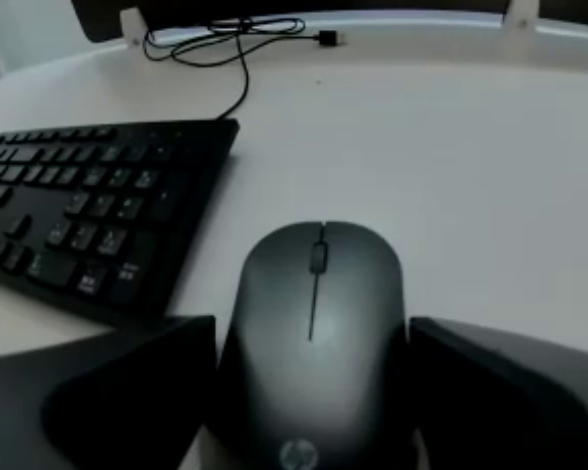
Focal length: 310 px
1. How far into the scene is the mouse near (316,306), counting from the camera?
10.2 centimetres
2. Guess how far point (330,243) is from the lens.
11.4 centimetres
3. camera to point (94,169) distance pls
16.4 centimetres
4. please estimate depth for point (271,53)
28.4 centimetres
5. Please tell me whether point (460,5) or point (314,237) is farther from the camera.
point (460,5)
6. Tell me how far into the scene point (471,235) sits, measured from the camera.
13.3 centimetres
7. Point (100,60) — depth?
37.7 centimetres
